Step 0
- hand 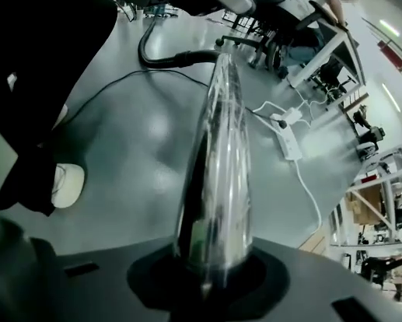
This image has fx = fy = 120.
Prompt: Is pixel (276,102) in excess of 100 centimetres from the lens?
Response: No.

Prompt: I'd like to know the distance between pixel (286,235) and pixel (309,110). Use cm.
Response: 105.6

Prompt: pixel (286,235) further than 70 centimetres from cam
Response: No.

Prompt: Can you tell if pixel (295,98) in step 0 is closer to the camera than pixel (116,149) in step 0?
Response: No.

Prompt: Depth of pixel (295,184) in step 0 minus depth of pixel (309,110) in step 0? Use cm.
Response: -37.4

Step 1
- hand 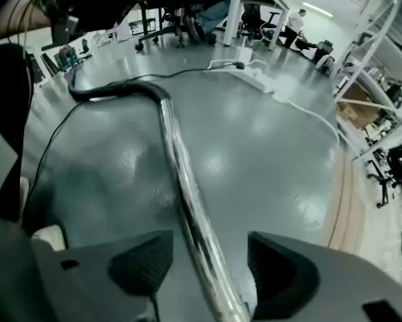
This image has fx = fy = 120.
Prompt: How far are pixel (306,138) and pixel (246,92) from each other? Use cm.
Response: 24.0

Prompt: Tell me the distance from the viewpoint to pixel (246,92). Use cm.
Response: 35.5

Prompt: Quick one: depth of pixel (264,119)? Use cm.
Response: 28.6

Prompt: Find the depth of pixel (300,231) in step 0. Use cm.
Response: 29.9

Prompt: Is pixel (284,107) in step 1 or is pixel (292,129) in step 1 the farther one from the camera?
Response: pixel (284,107) in step 1

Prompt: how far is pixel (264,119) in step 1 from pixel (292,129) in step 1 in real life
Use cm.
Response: 8.6

